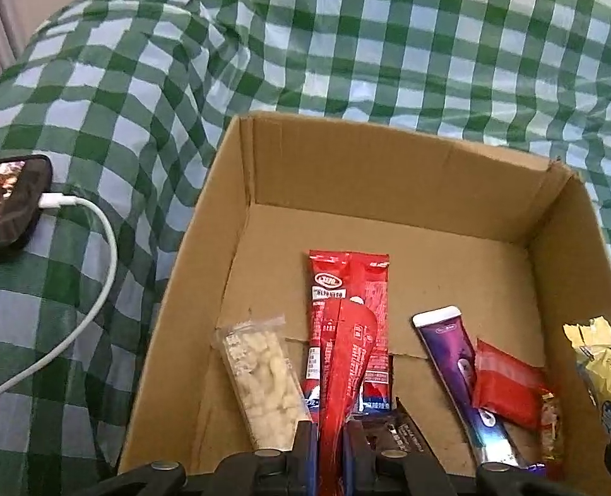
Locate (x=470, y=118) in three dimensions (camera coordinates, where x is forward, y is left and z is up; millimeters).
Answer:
(535, -197, 163)

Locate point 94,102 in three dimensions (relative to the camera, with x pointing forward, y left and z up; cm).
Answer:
(33.3, 16.5, 11.9)

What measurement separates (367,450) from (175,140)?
1.218 ft

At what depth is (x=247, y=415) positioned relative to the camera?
10.85 inches

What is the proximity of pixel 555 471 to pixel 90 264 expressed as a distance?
1.123ft

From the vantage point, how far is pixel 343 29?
0.549m

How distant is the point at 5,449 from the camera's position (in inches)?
7.36

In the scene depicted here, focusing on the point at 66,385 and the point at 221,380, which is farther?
the point at 221,380

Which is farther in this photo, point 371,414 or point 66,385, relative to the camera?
point 371,414

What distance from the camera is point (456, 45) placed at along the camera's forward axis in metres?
0.543

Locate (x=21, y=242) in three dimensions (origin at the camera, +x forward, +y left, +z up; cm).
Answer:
(22.7, 15.7, 0.9)

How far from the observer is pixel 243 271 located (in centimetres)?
37.1

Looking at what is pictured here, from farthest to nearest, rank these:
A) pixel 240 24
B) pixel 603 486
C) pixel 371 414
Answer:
pixel 240 24
pixel 371 414
pixel 603 486

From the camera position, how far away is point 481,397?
0.945ft

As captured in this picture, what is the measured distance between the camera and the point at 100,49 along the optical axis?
36.9 cm

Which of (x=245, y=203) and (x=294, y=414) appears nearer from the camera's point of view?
(x=294, y=414)

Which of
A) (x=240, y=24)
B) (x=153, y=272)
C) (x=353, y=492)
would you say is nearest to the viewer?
(x=353, y=492)

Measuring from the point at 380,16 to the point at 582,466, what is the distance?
0.530m

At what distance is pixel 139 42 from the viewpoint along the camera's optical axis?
1.306 feet

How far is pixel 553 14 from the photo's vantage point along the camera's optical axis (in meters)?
0.494

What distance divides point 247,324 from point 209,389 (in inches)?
2.07

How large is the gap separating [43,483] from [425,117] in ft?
1.716

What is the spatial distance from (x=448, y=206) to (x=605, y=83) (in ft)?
1.245
